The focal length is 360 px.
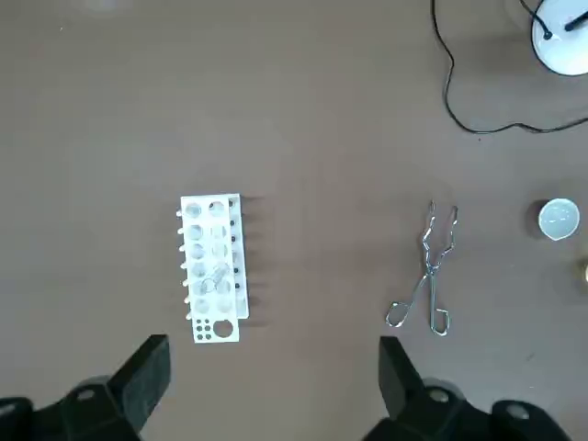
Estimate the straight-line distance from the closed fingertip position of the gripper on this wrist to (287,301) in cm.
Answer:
48.2

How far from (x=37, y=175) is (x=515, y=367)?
35.90 inches

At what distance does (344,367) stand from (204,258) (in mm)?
328

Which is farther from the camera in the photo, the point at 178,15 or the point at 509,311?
the point at 509,311

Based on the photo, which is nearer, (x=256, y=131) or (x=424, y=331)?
(x=256, y=131)

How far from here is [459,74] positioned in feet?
1.88

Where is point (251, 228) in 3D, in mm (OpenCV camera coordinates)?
(-76, 5, 614)

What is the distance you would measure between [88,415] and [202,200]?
1.456ft

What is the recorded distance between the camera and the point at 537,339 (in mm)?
629

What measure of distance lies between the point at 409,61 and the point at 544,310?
1.606 feet

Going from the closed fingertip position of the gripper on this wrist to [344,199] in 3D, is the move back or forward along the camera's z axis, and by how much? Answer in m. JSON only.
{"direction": "forward", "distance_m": 0.448}

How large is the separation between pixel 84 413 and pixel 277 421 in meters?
0.66

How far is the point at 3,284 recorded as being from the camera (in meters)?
0.64

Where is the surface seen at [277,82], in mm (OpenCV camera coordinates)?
(-30, -234, 581)

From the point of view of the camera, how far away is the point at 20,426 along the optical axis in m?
0.09

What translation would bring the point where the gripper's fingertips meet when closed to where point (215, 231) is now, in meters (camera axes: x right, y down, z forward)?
(-0.108, -0.043, 0.364)

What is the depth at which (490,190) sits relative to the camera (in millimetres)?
595

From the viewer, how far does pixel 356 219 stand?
1.994 ft

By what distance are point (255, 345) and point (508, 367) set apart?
0.46 metres

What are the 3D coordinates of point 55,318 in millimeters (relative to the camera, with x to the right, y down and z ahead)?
(-439, 170, 646)

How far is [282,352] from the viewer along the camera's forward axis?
0.64 meters

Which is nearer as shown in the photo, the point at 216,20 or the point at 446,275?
the point at 216,20

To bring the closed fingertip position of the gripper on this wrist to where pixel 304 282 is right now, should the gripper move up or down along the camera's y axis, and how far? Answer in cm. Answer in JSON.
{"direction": "down", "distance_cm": 4.9}

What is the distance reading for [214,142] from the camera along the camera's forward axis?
59.6 cm

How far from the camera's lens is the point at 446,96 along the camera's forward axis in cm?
57.7
